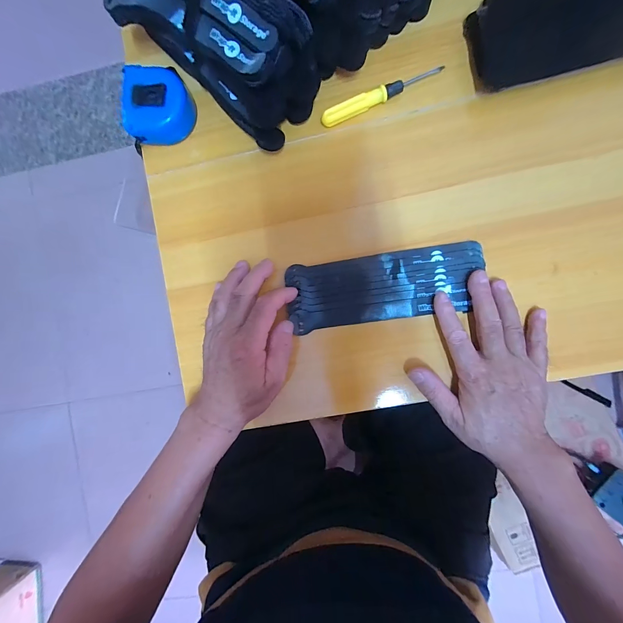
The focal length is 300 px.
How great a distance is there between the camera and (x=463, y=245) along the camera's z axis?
31.0 centimetres

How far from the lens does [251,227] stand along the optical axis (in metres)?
0.334

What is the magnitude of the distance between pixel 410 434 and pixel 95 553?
39.0 centimetres

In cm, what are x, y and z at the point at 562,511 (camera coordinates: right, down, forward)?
(21.5, 17.1, 26.1)

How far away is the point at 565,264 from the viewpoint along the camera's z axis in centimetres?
30.2

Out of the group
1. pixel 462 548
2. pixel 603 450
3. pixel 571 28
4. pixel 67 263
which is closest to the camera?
pixel 571 28

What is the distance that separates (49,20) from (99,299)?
146.2 centimetres

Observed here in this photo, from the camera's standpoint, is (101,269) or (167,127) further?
(101,269)

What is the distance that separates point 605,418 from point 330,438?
50.9cm

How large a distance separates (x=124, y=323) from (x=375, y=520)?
104.9cm

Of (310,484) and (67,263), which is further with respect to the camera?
(67,263)

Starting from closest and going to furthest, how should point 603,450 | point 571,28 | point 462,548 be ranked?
point 571,28 < point 462,548 < point 603,450

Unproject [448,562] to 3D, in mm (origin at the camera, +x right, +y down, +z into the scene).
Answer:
(179, 327, 396)

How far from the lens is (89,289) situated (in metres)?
1.034

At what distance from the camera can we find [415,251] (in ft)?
1.036

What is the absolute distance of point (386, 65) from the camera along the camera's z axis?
12.68 inches

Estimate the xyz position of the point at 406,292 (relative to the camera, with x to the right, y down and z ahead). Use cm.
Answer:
(10.0, -2.0, 31.9)

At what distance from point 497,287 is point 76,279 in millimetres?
1209

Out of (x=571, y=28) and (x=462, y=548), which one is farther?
(x=462, y=548)

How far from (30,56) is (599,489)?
256.1 cm

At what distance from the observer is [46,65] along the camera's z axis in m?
1.506

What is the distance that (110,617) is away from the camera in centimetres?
25.9

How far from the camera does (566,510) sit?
262 millimetres
